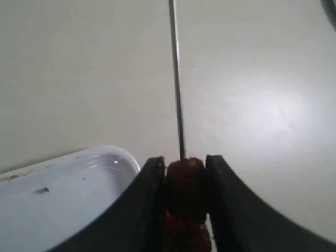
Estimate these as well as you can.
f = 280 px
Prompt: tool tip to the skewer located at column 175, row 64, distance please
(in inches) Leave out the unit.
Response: 7

